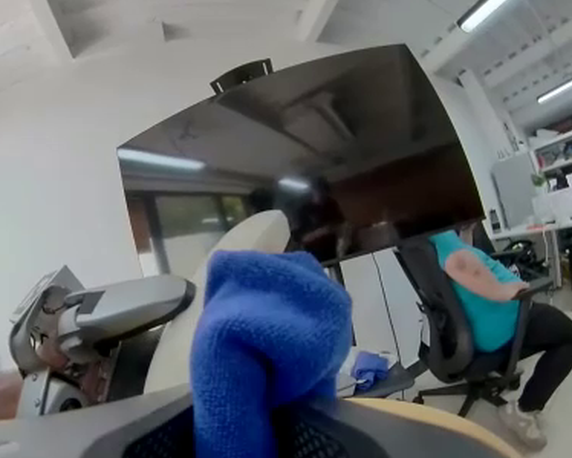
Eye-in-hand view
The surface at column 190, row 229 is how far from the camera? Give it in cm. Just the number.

74.0

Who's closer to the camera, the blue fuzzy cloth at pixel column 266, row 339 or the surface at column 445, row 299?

blue fuzzy cloth at pixel column 266, row 339

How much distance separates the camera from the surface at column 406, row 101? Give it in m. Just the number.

0.748

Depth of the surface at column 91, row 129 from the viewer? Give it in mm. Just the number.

1042

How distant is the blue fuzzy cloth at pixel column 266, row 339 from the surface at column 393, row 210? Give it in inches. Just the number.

28.9

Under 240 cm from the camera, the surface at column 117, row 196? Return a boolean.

true

